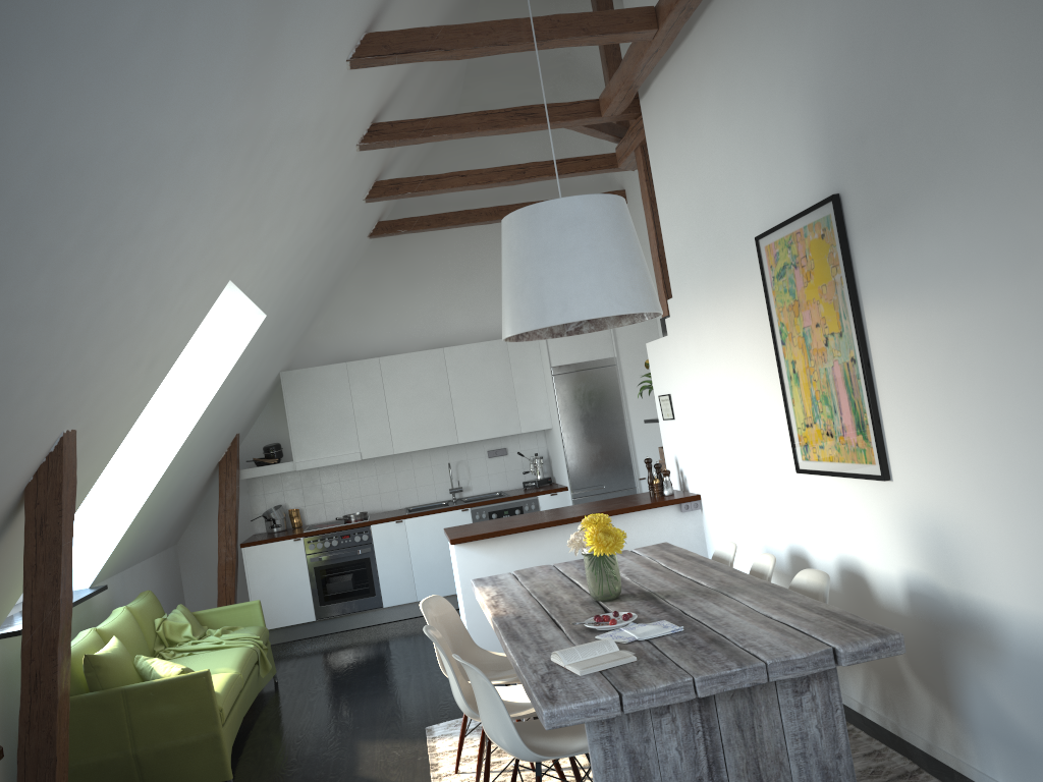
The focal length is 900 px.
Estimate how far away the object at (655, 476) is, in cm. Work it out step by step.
Edge pixels: (649, 457), (655, 498)
Physical size: about 28.8 cm
Apparent size = sqrt((655 - 649)^2 + (498 - 457)^2) = 41 px
Depth = focal length * physical size / apparent size = 900 * 28.8 / 41 = 632.2 cm
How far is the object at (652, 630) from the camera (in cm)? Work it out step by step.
Edge pixels: (623, 632), (682, 626)
Physical size: about 21.3 cm
Apparent size = sqrt((682 - 623)^2 + (632 - 626)^2) = 59 px
Depth = focal length * physical size / apparent size = 900 * 21.3 / 59 = 324.9 cm
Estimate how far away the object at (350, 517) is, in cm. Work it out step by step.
Edge pixels: (336, 520), (368, 515)
Physical size: about 30.4 cm
Apparent size = sqrt((368 - 336)^2 + (520 - 515)^2) = 32 px
Depth = focal length * physical size / apparent size = 900 * 30.4 / 32 = 855.0 cm
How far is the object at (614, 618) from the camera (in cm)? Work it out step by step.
Edge pixels: (585, 623), (636, 615)
Physical size: about 19.7 cm
Apparent size = sqrt((636 - 585)^2 + (623 - 615)^2) = 52 px
Depth = focal length * physical size / apparent size = 900 * 19.7 / 52 = 341.0 cm
